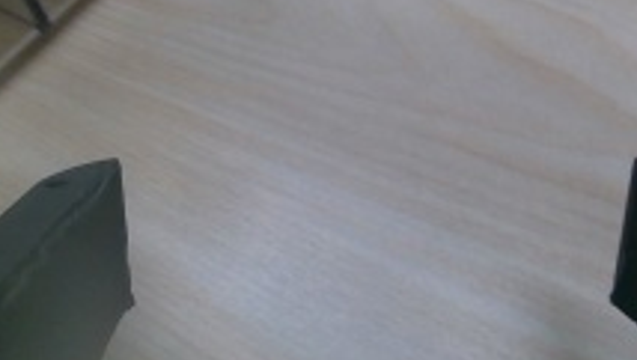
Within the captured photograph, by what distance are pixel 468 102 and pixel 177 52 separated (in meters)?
0.072

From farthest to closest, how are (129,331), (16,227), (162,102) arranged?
(162,102) → (129,331) → (16,227)

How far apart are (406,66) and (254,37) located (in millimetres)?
39

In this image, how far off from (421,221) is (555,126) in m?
0.038

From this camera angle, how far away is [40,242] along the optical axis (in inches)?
2.82

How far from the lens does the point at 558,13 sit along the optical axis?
0.157 meters

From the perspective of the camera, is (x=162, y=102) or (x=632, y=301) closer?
(x=632, y=301)

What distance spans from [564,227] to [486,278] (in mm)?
19

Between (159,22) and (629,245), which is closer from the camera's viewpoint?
(629,245)

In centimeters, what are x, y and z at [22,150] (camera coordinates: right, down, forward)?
(-6.8, -0.7, 14.8)

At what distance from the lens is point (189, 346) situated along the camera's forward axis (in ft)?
0.400

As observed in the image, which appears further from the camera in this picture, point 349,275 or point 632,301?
point 349,275

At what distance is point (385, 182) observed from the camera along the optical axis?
137 mm

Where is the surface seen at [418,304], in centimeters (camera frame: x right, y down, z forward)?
(1.9, 2.3, 12.3)

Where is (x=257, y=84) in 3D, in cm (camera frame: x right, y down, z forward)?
(-1.4, -2.3, 15.3)

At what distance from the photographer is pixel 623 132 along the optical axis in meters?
0.139

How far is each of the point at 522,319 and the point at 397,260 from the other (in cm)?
2.5

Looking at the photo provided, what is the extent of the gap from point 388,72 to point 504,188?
0.039 metres

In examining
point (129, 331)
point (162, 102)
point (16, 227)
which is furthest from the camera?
point (162, 102)

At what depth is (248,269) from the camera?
5.09 inches

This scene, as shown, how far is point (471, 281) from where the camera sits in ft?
0.408

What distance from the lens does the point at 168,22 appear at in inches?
6.54

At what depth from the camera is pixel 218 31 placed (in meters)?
0.163
